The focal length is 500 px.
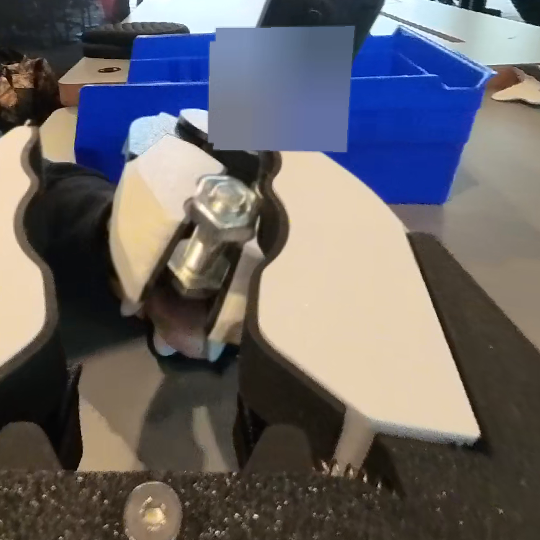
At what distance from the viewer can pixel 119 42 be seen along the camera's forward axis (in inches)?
28.77

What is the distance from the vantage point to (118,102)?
331 millimetres

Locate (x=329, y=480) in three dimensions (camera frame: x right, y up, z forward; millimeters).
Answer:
(5, -20, 59)

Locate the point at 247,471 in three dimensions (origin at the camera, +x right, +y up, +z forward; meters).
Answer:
(-0.004, -0.022, 0.063)

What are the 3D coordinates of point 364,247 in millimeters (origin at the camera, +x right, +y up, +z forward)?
(15, 5, 93)

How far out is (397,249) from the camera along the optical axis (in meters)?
0.09

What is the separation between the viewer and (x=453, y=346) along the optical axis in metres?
0.08

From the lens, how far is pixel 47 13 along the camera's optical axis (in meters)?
1.25

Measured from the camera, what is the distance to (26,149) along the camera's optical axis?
99 mm

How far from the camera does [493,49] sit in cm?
75.4

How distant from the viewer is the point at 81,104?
0.33 m

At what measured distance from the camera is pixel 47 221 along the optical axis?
26.7 cm
